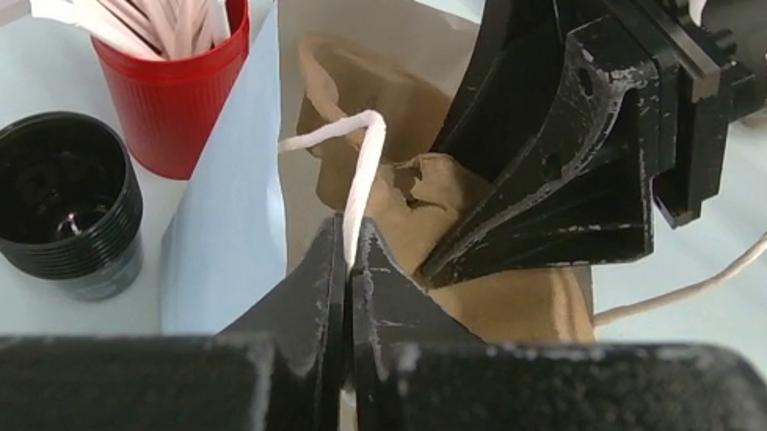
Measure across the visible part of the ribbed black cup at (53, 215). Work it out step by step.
Actual span ~ 10.1 cm
Opposite edges: (53, 113), (53, 281)
Span in the image = 281 - 113 = 168 px
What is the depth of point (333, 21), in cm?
26.8
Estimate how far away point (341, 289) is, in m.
0.099
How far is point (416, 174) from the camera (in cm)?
21.7
